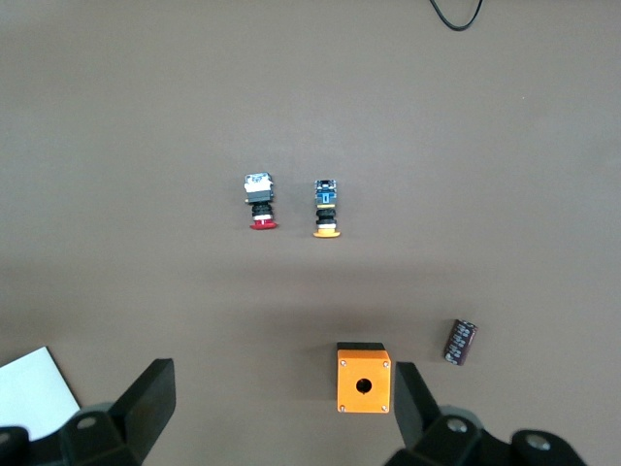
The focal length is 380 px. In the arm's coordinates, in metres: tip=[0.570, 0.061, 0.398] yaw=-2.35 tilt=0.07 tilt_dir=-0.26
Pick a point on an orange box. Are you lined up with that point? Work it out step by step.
Orange box: pixel (364, 379)
Spot straight below the gripper: (313, 260)
Gap right in the image ≈ 0.071 m
Gap up in the image ≈ -0.162 m
Image right, in the arm's axes = (cos(yaw), sin(yaw)) = (cos(-2.35), sin(-2.35)) = (-0.703, -0.711)
Image up, in the arm's axes = (-sin(yaw), cos(yaw)) = (0.711, -0.703)
Move = gap right × image right + gap up × image up = 0.071 × (-0.703, -0.711) + (-0.162) × (0.711, -0.703) = (-0.165, 0.063) m
New position = tip + move = (0.570, 0.061) + (-0.165, 0.063) = (0.405, 0.124) m
Length of the move = √((-0.165)² + 0.063²) = 0.177 m
Lined up (within 0.02 m)? 0.177 ≥ 0.02, so no
